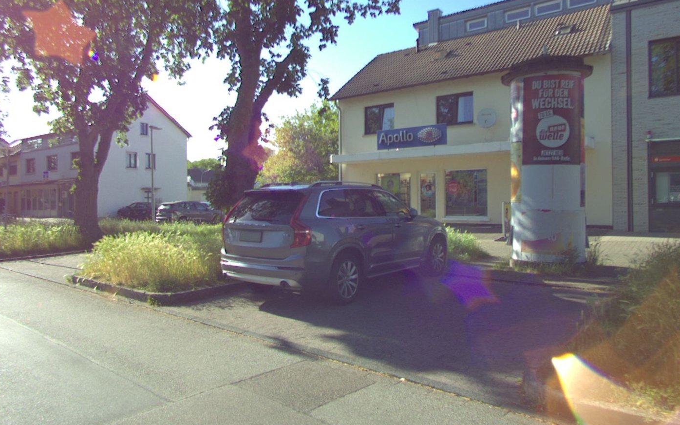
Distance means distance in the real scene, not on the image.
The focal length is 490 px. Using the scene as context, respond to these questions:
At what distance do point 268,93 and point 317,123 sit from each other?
131 ft

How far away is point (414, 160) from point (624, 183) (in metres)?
7.71

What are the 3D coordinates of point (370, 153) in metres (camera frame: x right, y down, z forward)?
(1.27, -2.44, 20.72)

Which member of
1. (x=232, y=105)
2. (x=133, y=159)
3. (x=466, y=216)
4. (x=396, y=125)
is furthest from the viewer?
(x=133, y=159)

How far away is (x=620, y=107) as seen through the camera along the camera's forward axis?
665 inches

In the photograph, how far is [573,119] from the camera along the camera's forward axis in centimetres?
949

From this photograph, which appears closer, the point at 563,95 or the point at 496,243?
the point at 563,95

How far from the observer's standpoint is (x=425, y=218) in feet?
29.8

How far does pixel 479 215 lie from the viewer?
1981cm

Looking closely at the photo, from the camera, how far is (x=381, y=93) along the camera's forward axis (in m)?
22.1

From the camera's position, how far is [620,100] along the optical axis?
1693cm

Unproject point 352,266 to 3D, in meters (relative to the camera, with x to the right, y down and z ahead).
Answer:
(0.18, 0.77, 7.15)

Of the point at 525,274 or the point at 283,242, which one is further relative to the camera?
the point at 525,274

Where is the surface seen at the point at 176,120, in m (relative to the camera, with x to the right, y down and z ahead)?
(-14.93, -8.14, 43.07)

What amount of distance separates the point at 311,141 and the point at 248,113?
4097 cm

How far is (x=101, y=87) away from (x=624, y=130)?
56.2ft

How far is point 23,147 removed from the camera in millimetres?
44787

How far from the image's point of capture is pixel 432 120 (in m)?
20.7

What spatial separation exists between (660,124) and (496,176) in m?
5.37

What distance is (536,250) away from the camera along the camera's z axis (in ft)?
32.0

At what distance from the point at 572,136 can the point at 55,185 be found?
41887mm

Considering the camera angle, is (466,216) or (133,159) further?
(133,159)

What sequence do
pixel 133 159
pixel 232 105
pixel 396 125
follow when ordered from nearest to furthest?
pixel 232 105
pixel 396 125
pixel 133 159
